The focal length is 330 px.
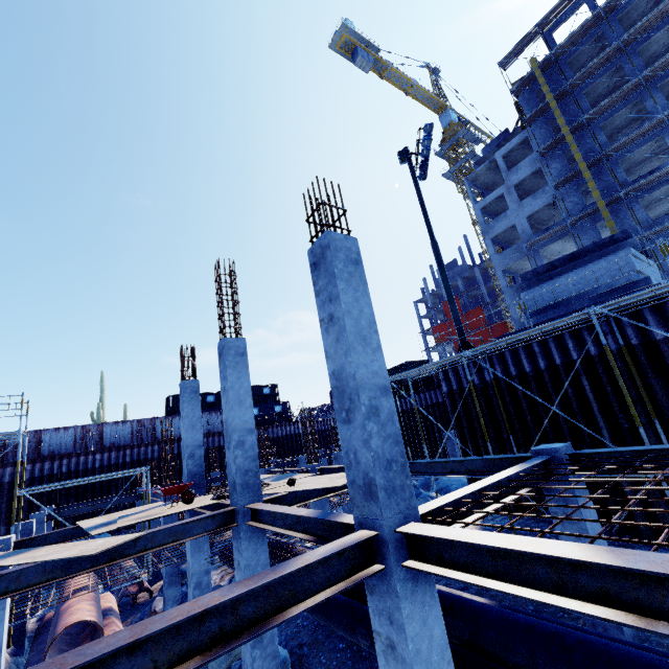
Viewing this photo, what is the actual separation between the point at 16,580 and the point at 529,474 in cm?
910

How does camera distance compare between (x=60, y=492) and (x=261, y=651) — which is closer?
(x=261, y=651)

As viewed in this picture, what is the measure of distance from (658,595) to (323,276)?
4.55 metres

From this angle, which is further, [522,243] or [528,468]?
[522,243]

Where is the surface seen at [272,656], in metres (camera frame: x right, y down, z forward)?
(-1.32, 6.85, 7.10)

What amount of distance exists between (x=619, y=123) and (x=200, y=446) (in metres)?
43.1

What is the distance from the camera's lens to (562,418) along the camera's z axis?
1072 cm

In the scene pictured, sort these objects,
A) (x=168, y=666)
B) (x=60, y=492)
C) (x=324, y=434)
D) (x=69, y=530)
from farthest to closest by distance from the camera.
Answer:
(x=324, y=434), (x=60, y=492), (x=69, y=530), (x=168, y=666)

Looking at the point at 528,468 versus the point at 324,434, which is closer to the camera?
the point at 528,468

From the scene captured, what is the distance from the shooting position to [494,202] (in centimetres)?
3909

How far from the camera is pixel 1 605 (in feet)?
27.7

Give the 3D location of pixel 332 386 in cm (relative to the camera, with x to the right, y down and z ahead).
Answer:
(-2, 75, 484)

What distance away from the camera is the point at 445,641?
3.88 meters

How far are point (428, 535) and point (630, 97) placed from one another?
40.8 metres

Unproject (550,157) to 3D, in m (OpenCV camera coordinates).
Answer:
(21.30, -17.48, 33.00)

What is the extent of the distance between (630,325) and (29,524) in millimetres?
21443

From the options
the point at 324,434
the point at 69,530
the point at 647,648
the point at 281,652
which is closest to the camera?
the point at 647,648

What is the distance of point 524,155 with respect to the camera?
38250 millimetres

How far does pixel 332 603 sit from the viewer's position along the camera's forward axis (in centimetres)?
827

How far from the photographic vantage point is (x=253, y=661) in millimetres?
6895

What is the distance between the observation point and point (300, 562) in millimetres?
3482

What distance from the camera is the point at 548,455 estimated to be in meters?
7.05

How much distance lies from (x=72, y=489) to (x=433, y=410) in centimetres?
2701
